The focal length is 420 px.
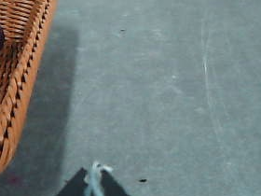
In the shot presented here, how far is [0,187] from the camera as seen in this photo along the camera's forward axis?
278mm

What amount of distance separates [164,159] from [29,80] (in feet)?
0.376

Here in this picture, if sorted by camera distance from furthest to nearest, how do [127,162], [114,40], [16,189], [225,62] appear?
[114,40] > [225,62] > [127,162] > [16,189]

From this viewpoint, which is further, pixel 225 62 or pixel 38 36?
pixel 225 62

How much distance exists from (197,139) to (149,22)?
21.7 cm

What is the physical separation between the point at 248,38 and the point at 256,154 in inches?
7.75

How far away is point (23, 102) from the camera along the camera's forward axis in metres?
0.254

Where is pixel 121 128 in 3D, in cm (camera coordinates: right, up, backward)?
(-0.7, -2.4, -33.9)

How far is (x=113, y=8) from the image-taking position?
541 millimetres

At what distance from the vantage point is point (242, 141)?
0.335 metres

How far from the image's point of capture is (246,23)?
514mm

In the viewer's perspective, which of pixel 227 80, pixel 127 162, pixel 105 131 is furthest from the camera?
pixel 227 80

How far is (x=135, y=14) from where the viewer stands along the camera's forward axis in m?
0.527

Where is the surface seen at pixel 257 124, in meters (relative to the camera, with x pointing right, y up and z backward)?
(0.103, -0.022, -0.353)

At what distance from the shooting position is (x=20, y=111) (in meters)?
0.246

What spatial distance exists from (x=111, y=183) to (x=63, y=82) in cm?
28.5

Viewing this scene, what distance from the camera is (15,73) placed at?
27.5cm

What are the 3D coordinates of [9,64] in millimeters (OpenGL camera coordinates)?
(-115, 32, -393)

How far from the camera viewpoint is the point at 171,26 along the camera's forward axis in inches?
19.75

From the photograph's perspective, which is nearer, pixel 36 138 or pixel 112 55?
pixel 36 138

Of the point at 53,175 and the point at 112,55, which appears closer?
the point at 53,175

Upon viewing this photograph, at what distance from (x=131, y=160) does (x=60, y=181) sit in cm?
5.5

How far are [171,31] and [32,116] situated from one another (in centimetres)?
21.8
